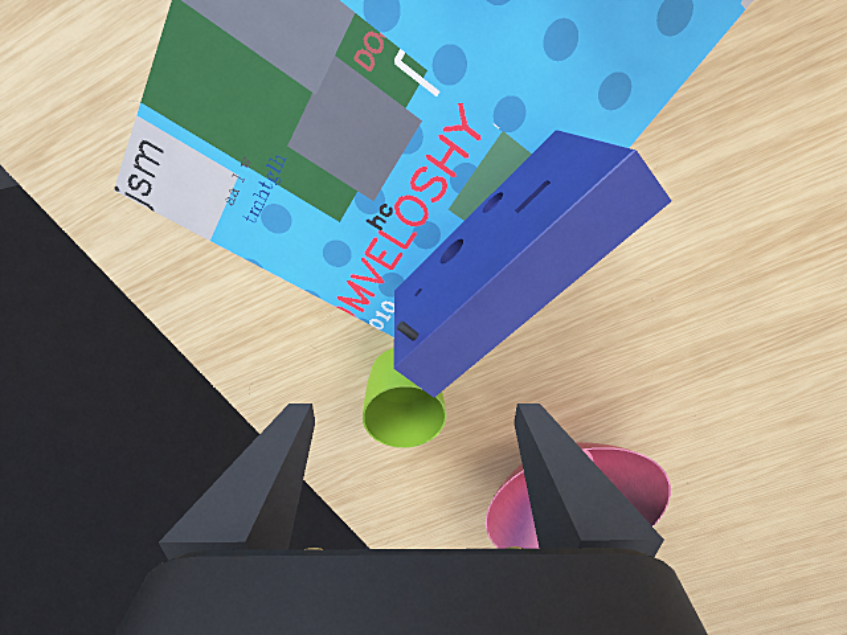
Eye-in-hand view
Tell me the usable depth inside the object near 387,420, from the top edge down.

Approx. 36 mm

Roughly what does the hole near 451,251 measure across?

Approx. 16 mm

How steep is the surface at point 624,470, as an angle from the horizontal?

Approx. 44 deg

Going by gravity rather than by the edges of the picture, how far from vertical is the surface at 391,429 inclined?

Approx. 1 deg

